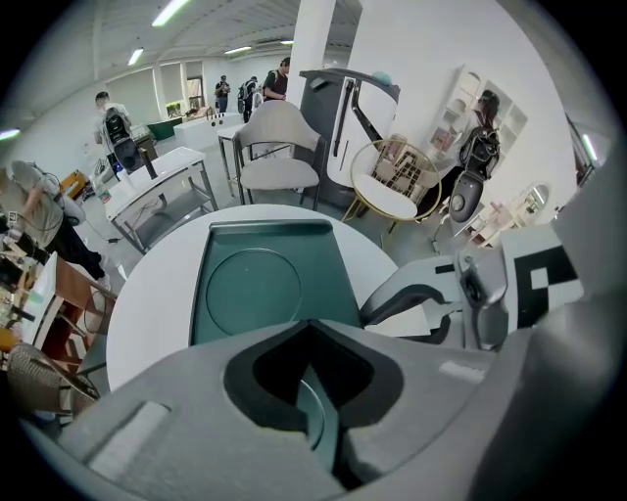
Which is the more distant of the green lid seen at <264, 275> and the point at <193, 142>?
Looks like the point at <193, 142>.
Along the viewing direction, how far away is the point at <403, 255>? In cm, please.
Depth: 119.2 centimetres.
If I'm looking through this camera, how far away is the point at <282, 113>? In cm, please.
Depth: 73.8 centimetres.
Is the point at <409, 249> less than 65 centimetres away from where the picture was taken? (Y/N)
N
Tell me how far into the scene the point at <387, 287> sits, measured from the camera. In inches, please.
4.9 inches from the camera.
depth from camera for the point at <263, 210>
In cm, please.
Estimated at 27.9 centimetres.
